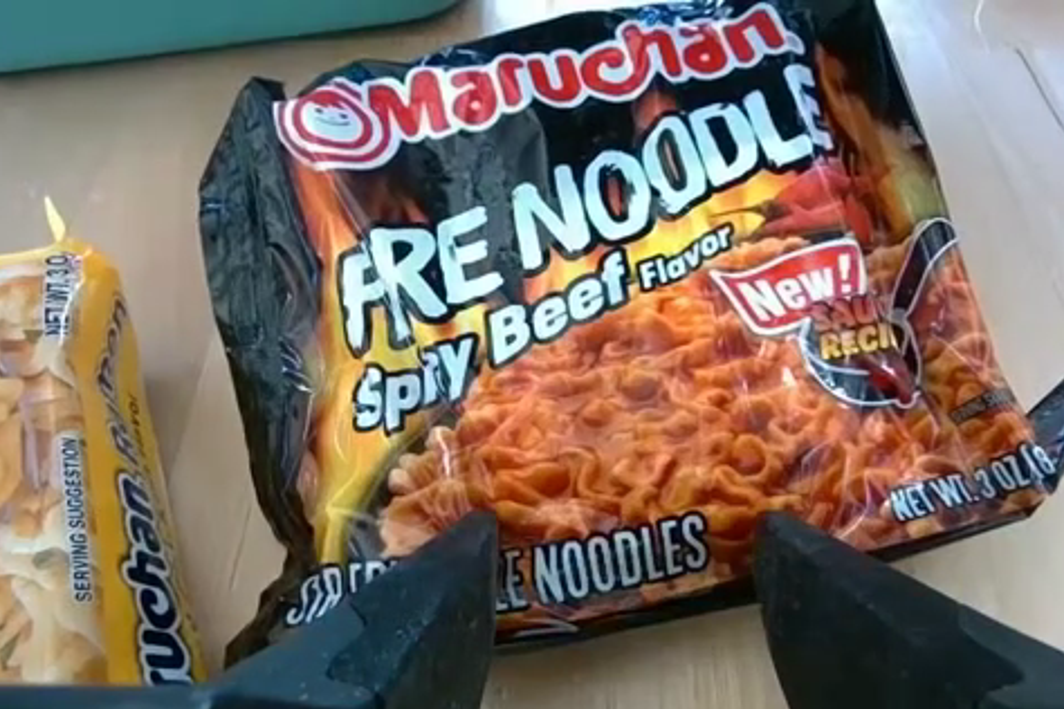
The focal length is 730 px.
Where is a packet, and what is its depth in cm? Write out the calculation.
Pixel: (591, 292)
Edges: (236, 391), (957, 249)
Span in the image = sqrt((957 - 236)^2 + (391 - 249)^2) = 735 px
Physical span: about 12.6 cm
Depth = focal length * physical span / span in the image = 730 * 12.6 / 735 = 12.5 cm
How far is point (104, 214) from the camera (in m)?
0.184
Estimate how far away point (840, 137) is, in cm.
12.7
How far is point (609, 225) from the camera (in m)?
0.125
